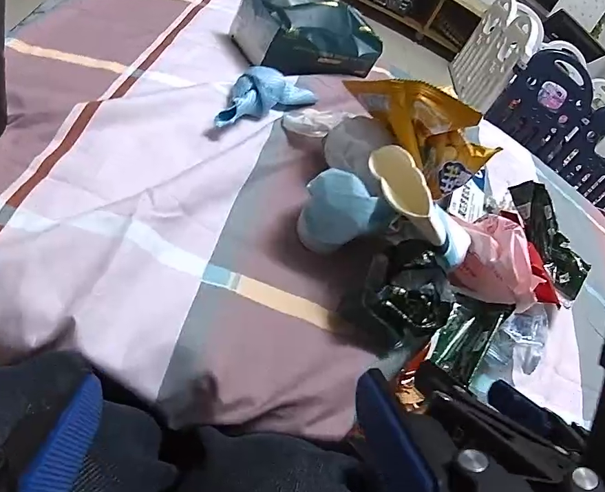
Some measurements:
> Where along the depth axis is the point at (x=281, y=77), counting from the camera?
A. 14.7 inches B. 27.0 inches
A.
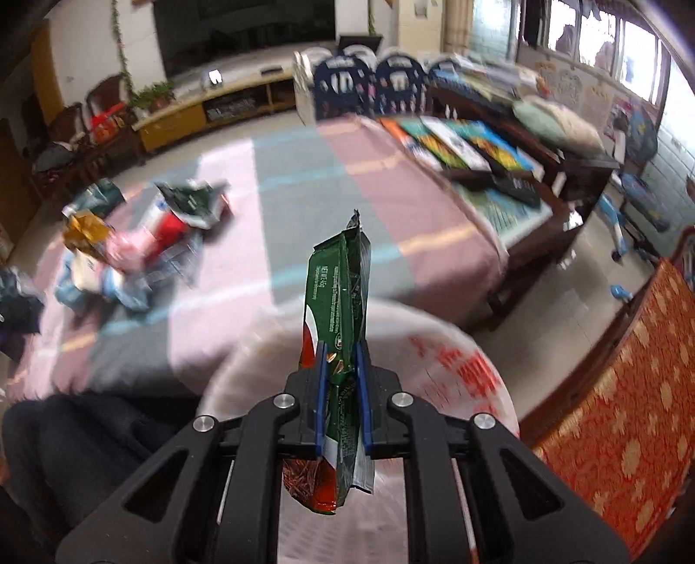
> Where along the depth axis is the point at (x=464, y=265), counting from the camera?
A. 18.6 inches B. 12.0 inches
B.
